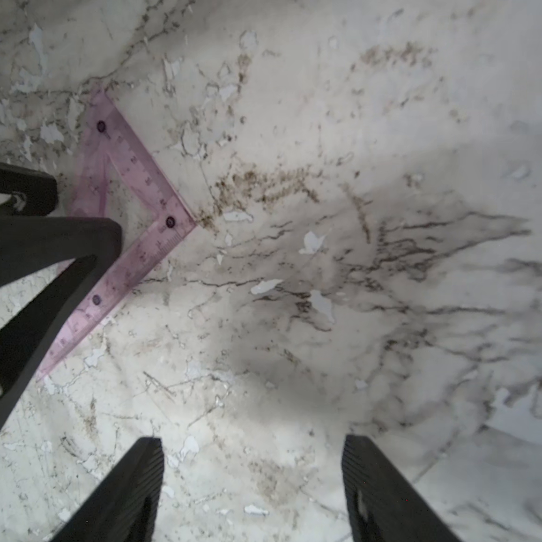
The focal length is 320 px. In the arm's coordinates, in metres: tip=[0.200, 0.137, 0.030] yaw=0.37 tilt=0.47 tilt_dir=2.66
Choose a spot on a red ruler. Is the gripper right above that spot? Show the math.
Red ruler: at (112, 145)
Spot straight below the gripper: (268, 412)
Error right in the image ≈ -0.065 m
Error up in the image ≈ 0.096 m
Image right, in the arm's axes = (cos(yaw), sin(yaw)) = (cos(0.37), sin(0.37)) = (0.932, 0.362)
Image up, in the arm's axes = (-sin(yaw), cos(yaw)) = (-0.362, 0.932)
Move = error right × image right + error up × image up = -0.065 × (0.932, 0.362) + 0.096 × (-0.362, 0.932) = (-0.095, 0.066) m
Target = tip + move = (0.200, 0.137) + (-0.095, 0.066) = (0.105, 0.203) m
Distance to move = √((-0.095)² + 0.066²) = 0.116 m
Lined up (within 0.02 m)? 0.116 ≥ 0.02, so no
